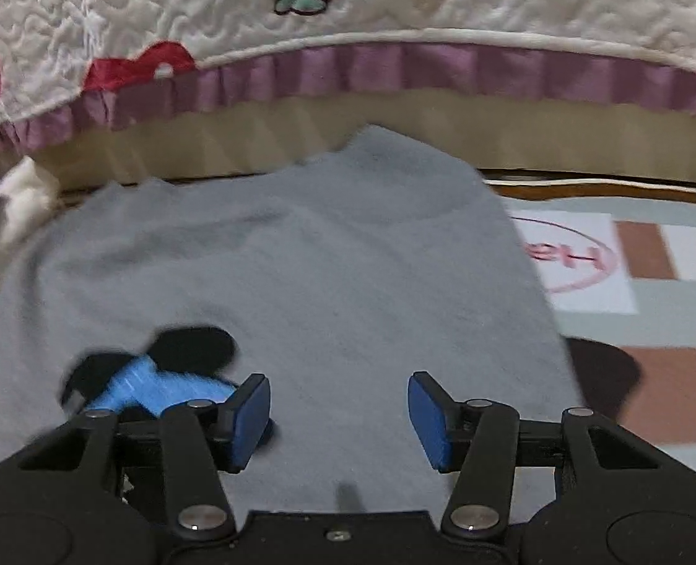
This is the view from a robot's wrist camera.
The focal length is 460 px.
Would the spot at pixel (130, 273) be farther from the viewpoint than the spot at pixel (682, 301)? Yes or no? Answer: Yes
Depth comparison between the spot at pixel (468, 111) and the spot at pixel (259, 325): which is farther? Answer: The spot at pixel (468, 111)
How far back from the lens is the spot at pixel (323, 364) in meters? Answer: 0.284 m
